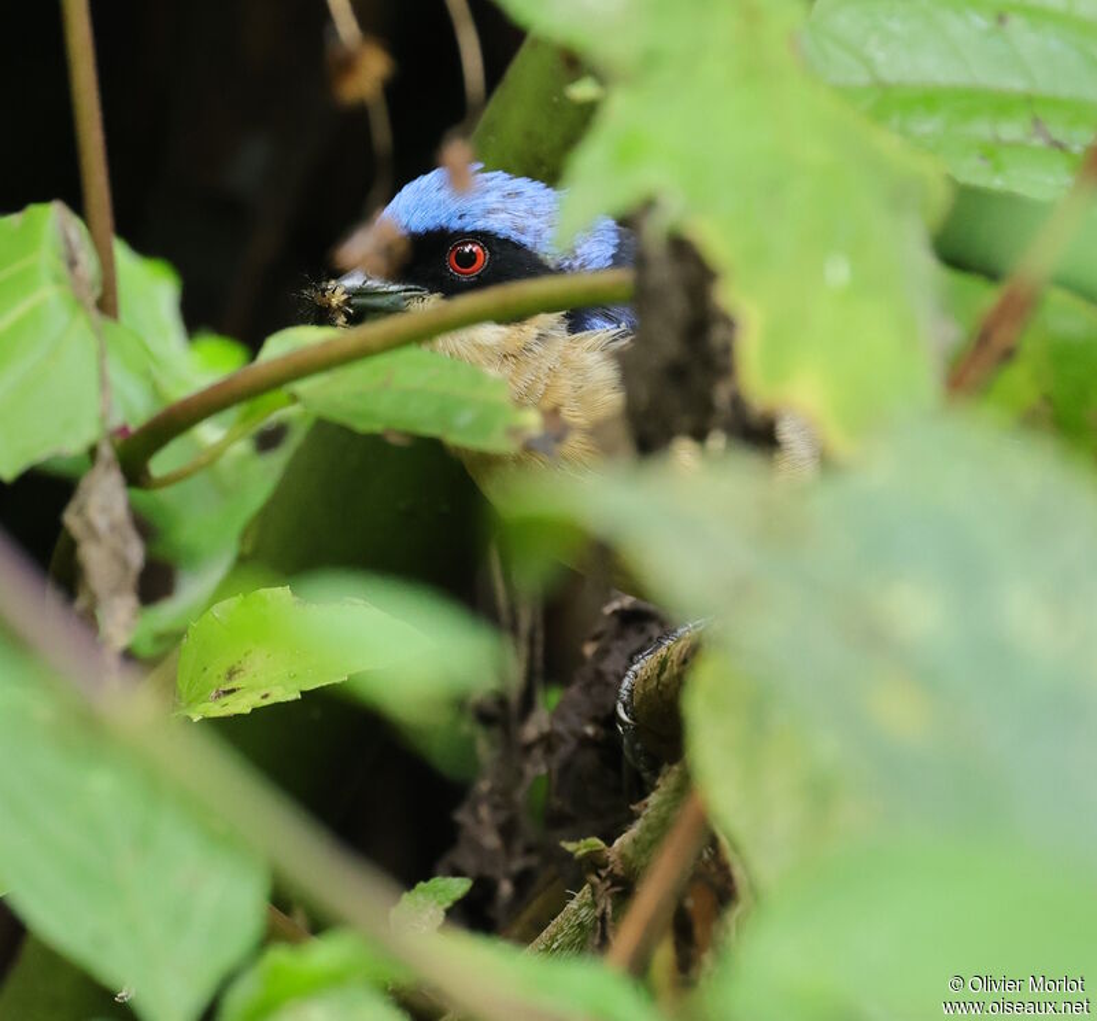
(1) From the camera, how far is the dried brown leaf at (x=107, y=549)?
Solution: 25.5 centimetres.
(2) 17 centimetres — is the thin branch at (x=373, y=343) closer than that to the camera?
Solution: No.
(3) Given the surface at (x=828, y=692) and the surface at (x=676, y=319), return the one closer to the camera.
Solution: The surface at (x=828, y=692).
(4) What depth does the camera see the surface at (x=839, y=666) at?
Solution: 19.0 centimetres.
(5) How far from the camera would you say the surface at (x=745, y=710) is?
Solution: 20.2 centimetres.
